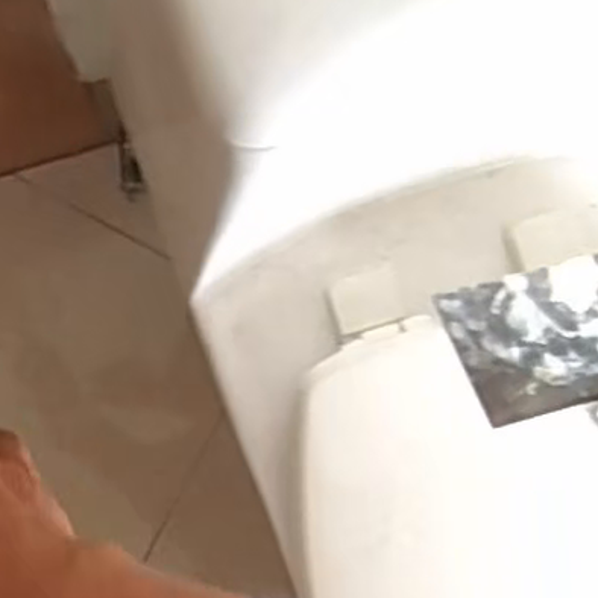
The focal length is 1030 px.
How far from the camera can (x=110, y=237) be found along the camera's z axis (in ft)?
4.33

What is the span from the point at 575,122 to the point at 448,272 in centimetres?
14.1

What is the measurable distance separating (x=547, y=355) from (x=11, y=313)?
782mm

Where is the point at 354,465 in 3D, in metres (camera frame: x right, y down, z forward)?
(0.038, 0.114, 0.707)

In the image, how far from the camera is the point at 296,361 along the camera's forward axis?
0.74 m

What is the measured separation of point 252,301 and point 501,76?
243mm

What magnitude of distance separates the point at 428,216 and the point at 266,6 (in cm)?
39.5

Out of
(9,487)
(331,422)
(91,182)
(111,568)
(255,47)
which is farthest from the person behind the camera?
(91,182)

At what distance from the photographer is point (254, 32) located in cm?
38.5

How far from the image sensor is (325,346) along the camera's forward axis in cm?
73.8

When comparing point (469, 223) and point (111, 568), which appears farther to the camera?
point (469, 223)

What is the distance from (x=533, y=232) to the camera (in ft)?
2.45

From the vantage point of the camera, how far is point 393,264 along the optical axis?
0.75m

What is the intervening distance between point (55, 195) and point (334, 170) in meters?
0.58

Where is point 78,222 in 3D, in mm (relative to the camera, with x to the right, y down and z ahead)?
(-270, -94, 1267)

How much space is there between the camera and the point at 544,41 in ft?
2.40

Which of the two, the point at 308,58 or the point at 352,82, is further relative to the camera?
the point at 352,82

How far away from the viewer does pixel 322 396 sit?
69.5cm

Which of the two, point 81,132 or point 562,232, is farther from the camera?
point 81,132

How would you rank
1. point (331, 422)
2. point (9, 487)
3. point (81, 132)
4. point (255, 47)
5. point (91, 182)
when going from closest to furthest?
point (255, 47) < point (9, 487) < point (331, 422) < point (81, 132) < point (91, 182)

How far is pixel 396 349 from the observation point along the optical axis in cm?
69.7

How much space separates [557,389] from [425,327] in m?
0.10

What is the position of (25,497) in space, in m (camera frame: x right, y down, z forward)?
(-0.127, 0.092, 0.481)
